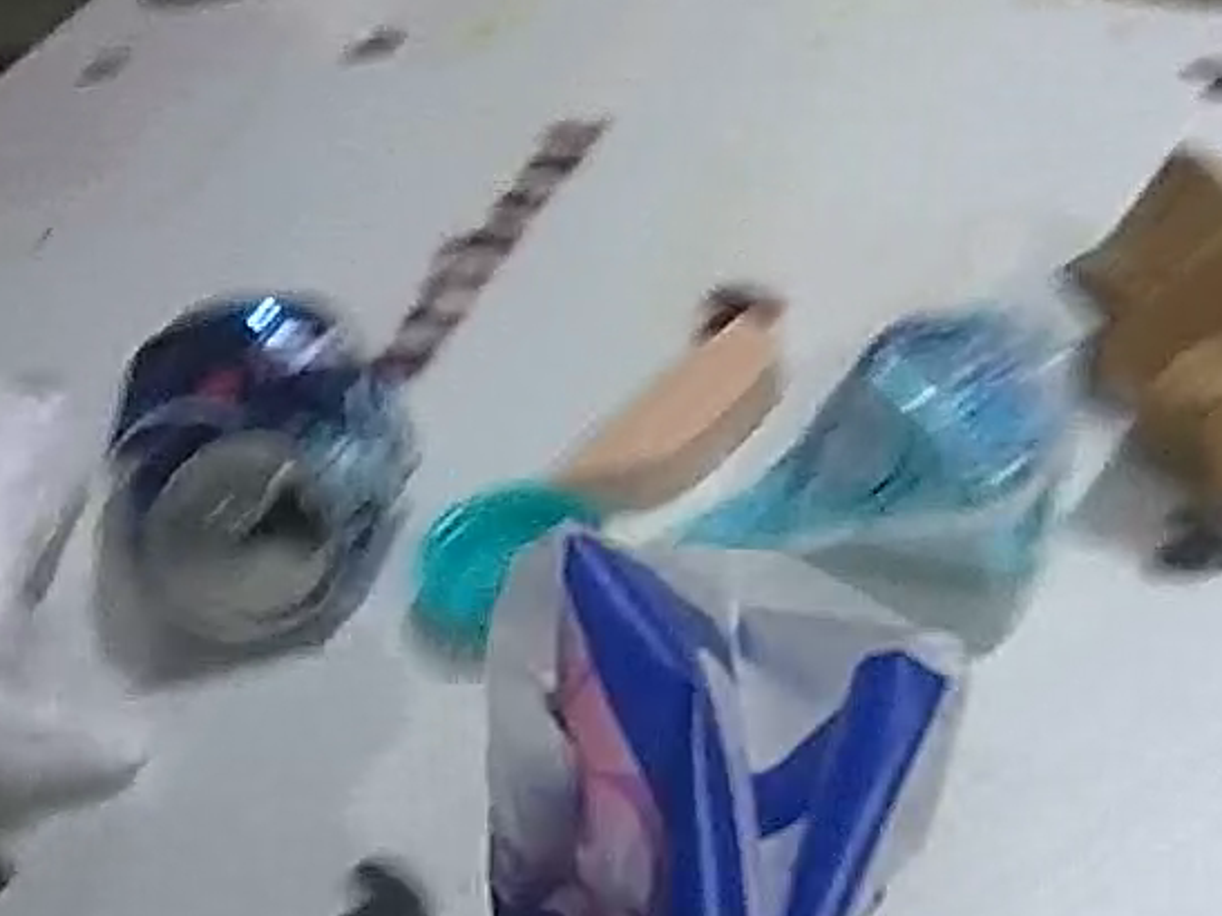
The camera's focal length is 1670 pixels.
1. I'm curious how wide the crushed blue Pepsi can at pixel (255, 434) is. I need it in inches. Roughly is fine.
about 3 inches
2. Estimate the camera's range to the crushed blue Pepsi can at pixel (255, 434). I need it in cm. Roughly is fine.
about 42 centimeters
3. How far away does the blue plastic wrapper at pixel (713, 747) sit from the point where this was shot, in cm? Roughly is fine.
about 12 centimeters
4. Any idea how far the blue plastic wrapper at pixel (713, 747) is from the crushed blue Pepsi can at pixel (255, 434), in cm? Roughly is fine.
about 33 centimeters
